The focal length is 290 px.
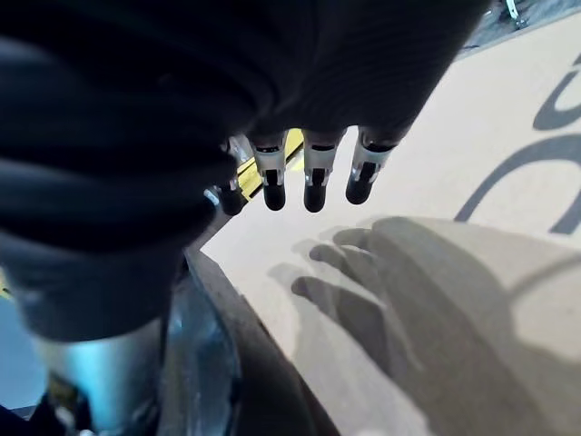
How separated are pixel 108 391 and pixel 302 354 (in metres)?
0.111

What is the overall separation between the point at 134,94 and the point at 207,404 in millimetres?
122

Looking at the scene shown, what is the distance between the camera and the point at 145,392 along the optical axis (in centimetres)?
8.2

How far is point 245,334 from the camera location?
0.482 ft

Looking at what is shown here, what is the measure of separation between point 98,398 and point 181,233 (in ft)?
0.161

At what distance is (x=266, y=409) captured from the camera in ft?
0.365

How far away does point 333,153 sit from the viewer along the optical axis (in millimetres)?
131

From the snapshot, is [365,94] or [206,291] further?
[206,291]

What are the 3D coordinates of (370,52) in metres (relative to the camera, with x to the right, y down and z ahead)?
(0.021, -0.041, 0.066)

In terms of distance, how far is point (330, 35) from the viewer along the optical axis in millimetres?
60

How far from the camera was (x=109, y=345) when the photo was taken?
0.222 feet

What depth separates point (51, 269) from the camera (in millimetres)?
52

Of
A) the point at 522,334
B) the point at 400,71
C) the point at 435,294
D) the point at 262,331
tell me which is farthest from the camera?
the point at 262,331

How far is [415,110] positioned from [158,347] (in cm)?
10.3

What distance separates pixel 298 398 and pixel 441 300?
77mm

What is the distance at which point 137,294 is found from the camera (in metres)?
0.064

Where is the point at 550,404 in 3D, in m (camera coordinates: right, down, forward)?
(0.079, 0.050, 0.082)

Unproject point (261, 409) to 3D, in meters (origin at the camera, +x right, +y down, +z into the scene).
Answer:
(-0.006, 0.067, 0.110)

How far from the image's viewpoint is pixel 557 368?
0.087m

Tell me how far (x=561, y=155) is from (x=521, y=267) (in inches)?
2.80

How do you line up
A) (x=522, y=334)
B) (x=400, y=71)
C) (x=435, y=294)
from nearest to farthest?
(x=400, y=71) → (x=522, y=334) → (x=435, y=294)

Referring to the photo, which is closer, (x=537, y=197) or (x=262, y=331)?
(x=537, y=197)
